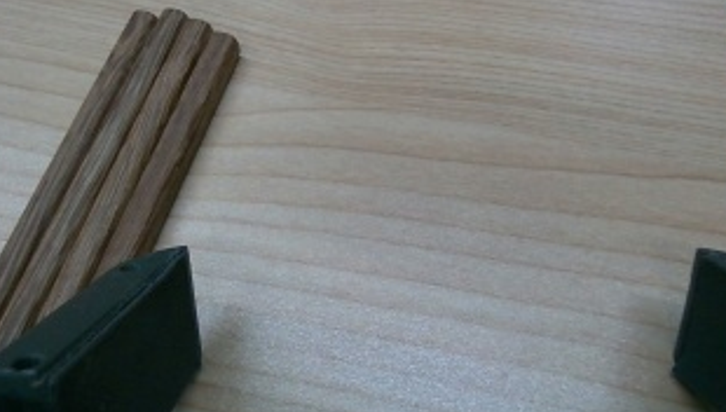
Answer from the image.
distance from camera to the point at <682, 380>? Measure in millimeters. 89 millimeters.
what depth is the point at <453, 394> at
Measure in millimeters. Its depth is about 92 millimeters.
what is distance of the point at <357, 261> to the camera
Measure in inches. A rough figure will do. The camera is 4 inches from the point at <357, 261>.
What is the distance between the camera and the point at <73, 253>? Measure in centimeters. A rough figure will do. Around 10 centimeters.
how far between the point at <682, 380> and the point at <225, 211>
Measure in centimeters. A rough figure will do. About 10 centimeters apart.
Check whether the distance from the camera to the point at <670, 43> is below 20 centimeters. Yes
